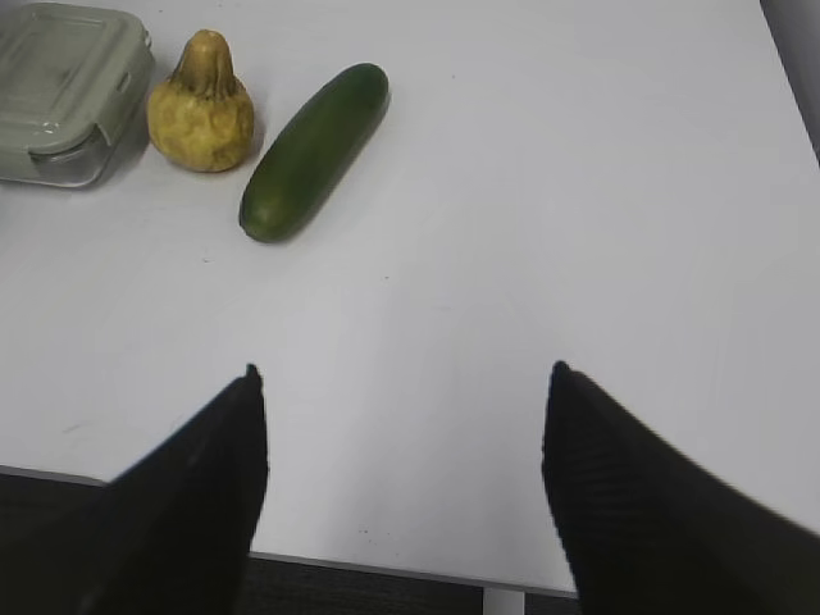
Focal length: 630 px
what in-plane offset gets the end effector aligned with the lunch box located at (64, 91) in the wrist cam view
Measure in cm. No need to be exact. 21 centimetres to the left and 2 centimetres up
what's the forward distance to the lunch box located at (64, 91) from the fingertips along the gripper's axis
Measure in cm. No need to be exact. 32 centimetres
